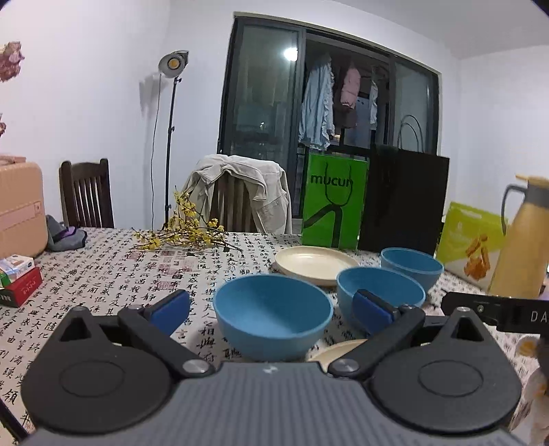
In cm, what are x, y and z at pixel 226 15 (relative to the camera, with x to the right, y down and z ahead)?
(-41.0, -193.0, 170.9)

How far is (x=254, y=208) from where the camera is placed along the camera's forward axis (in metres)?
1.457

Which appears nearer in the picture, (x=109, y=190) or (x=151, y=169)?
(x=109, y=190)

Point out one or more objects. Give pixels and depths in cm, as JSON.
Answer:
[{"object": "green bag", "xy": [331, 202], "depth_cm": 76.6}, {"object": "black bag", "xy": [403, 202], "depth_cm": 71.9}, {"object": "yellow-green box", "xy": [470, 240], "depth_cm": 57.7}]

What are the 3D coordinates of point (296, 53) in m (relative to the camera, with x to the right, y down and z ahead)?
(0.230, -1.649, 2.010)

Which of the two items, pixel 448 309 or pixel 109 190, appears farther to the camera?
pixel 109 190

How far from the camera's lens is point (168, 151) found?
5.779 feet

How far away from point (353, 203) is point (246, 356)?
60.1 cm

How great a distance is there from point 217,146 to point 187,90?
1.814 ft

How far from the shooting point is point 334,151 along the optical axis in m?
3.915

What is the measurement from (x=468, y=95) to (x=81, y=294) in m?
3.654

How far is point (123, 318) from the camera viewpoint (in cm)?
7.9

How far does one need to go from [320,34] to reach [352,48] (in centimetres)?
40.4

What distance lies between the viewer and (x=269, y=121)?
2.190 m

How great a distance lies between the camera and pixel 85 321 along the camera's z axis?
7.0 cm

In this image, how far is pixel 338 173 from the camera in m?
0.744

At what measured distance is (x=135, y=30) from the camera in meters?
1.125

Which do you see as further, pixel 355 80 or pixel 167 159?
pixel 355 80
